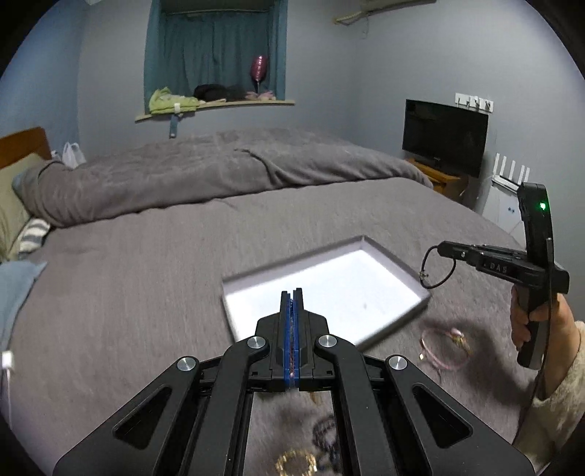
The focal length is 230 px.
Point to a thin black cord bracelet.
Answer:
(437, 269)

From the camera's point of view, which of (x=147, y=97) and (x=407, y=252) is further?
(x=147, y=97)

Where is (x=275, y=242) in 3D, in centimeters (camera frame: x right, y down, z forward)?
(-3.7, 0.1, 48.2)

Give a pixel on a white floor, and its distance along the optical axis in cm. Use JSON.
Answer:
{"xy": [369, 253], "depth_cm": 43.2}

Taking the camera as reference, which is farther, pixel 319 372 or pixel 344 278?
pixel 344 278

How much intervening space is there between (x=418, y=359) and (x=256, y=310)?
0.246 m

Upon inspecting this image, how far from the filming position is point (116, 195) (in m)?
0.580

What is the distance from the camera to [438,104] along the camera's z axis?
111.0cm

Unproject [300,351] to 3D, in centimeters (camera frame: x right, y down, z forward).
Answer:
(0.3, 4.3, 8.1)

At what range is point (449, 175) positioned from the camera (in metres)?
1.202

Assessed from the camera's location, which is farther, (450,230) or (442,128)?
(442,128)

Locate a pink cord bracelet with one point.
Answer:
(444, 348)

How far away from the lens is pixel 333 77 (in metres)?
2.016

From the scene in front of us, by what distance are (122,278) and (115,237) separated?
21.0 centimetres

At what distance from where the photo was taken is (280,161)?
0.744m

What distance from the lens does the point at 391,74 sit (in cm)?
156.1

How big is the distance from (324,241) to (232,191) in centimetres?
37.4

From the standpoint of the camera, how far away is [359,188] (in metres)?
0.765

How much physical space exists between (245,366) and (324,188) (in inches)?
29.11

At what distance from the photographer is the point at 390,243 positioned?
47.5 cm

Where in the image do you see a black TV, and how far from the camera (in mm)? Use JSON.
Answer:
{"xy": [444, 136], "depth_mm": 1171}

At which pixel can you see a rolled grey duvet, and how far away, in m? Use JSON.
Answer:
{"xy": [219, 172], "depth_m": 0.691}
